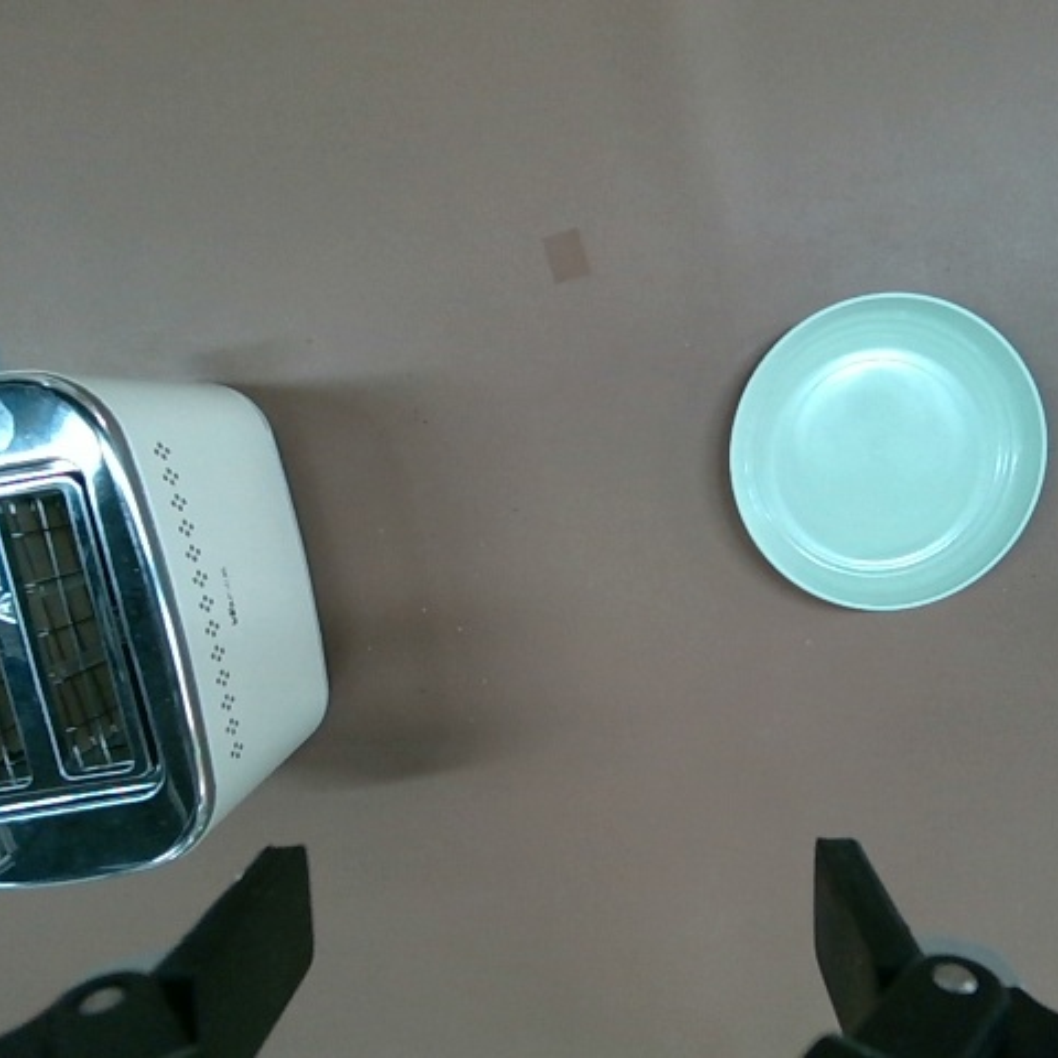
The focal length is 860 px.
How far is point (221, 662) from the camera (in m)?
0.435
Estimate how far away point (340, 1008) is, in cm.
62.6
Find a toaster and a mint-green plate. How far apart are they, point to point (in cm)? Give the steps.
Toaster: pixel (117, 660), depth ≈ 40.0 cm
Mint-green plate: pixel (891, 419), depth ≈ 54.8 cm
Offset across the image ≈ 43.2 cm
Depth offset = 54.8 - 40.0 = 14.8 cm
Total distance = √(offset across the image² + depth offset²) = √(43.2² + 14.8²) = 45.7 cm
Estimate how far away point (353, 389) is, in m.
0.559
